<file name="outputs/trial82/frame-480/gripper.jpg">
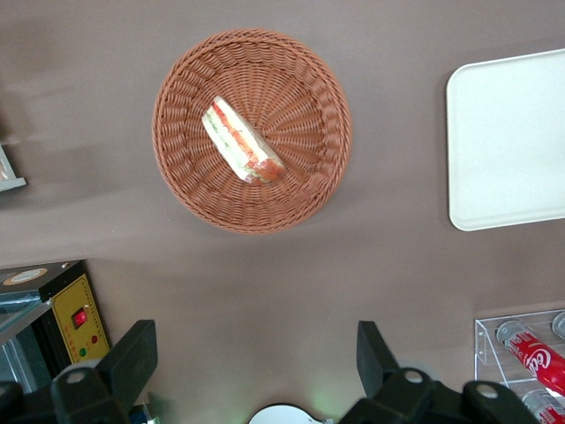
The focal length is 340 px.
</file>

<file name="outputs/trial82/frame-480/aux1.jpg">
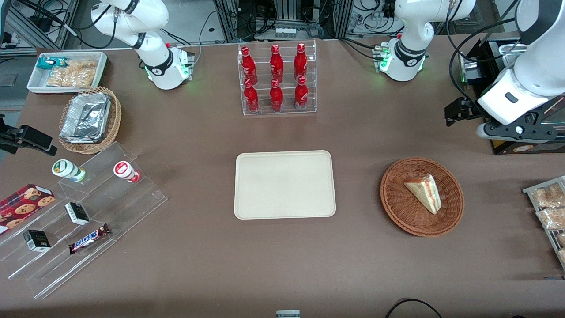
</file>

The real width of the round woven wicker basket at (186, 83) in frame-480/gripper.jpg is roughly two hundred eighty-nine millimetres.
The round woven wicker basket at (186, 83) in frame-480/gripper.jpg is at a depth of five hundred three millimetres.
